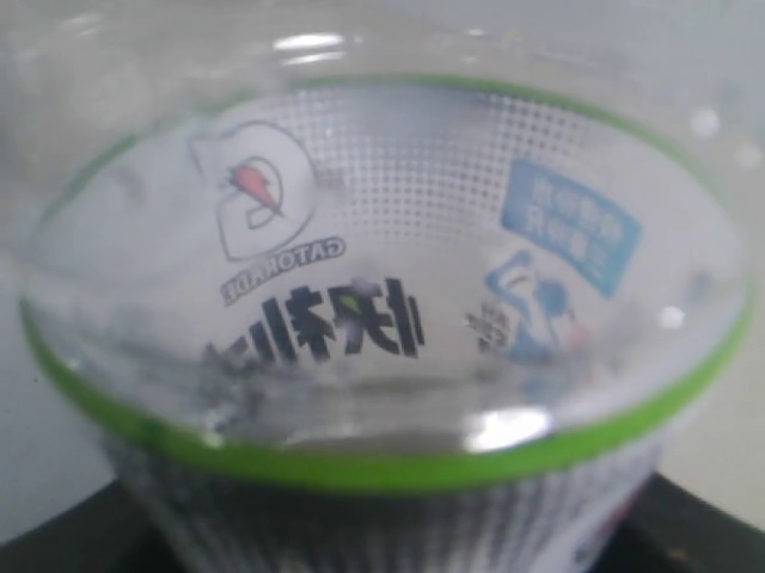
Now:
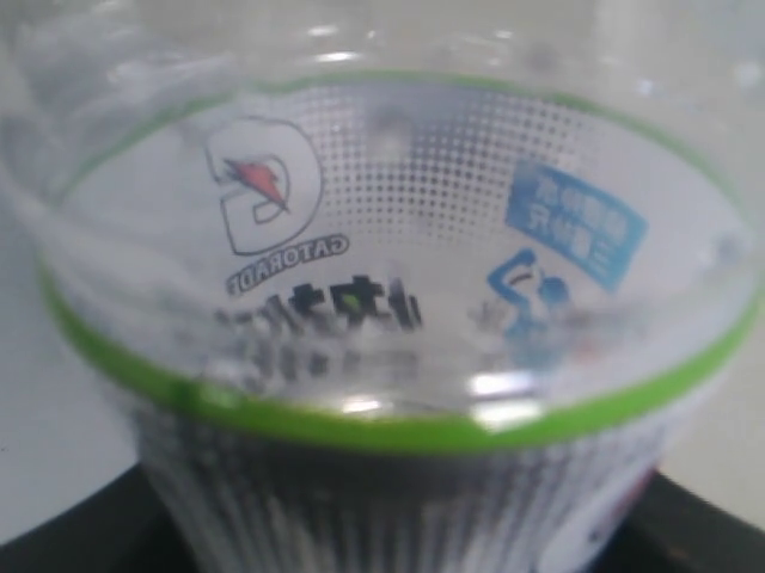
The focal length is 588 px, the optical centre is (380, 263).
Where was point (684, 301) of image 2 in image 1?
[680, 330]
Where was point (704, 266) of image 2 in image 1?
[689, 291]
